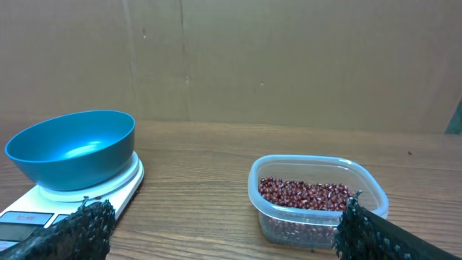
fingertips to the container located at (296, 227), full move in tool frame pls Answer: Right 2.9 inches, down 5.4 inches and forward 4.7 inches
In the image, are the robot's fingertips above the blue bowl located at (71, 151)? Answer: No
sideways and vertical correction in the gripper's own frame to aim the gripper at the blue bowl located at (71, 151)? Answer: Left 10.9 inches and down 5.2 inches
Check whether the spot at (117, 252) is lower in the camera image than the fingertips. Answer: Yes
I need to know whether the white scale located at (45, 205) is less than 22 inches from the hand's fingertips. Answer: Yes
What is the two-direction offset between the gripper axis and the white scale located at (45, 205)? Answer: Left 10.0 inches and down 6.2 inches
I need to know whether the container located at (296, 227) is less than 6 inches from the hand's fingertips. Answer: No
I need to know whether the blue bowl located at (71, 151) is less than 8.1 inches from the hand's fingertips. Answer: No
